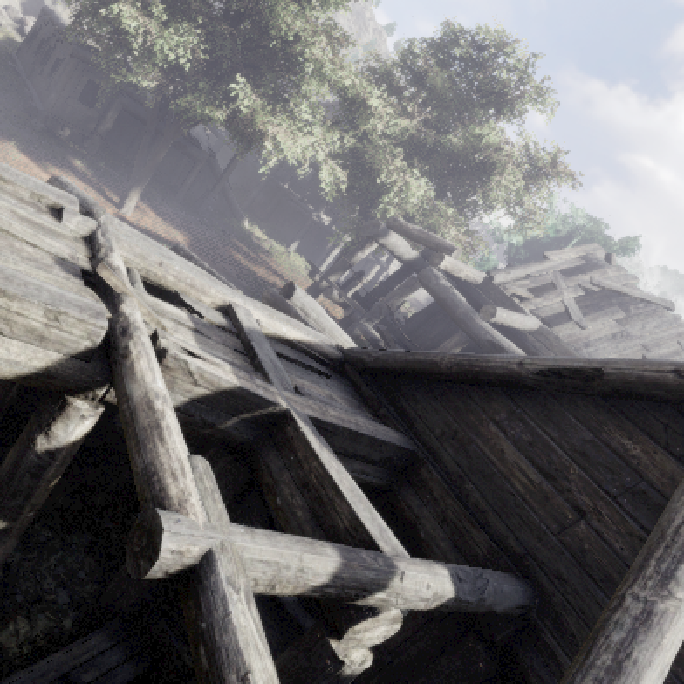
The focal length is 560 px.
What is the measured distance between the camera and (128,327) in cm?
483

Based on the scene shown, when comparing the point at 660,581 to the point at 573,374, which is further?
the point at 573,374

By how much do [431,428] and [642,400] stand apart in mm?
2572

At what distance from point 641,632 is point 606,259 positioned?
18607 millimetres

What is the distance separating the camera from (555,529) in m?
6.41

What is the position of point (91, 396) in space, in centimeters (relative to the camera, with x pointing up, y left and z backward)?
(-51, 234, -491)

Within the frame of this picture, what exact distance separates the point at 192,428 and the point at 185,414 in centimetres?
25

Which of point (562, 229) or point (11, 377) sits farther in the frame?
point (562, 229)

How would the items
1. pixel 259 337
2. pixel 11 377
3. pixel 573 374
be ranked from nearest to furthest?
pixel 11 377 < pixel 573 374 < pixel 259 337

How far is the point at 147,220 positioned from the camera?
67.4 feet

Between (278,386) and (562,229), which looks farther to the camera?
(562,229)

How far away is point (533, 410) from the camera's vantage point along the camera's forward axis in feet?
23.4

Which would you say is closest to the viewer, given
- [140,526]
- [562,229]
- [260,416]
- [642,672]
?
[140,526]

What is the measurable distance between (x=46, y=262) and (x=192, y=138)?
70.7 ft

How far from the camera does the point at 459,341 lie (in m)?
14.5

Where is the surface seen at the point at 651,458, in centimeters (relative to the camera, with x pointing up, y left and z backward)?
(-121, -311, -612)

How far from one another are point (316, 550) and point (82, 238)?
446 cm

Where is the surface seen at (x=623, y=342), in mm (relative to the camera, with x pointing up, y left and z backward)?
(-95, -7713, -16840)

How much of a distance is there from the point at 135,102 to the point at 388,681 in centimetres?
2335

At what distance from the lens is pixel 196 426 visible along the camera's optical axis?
5641mm

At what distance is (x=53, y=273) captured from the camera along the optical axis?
4949 millimetres

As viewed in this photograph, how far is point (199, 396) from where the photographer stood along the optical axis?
18.0 ft

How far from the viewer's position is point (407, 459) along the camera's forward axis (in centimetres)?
782
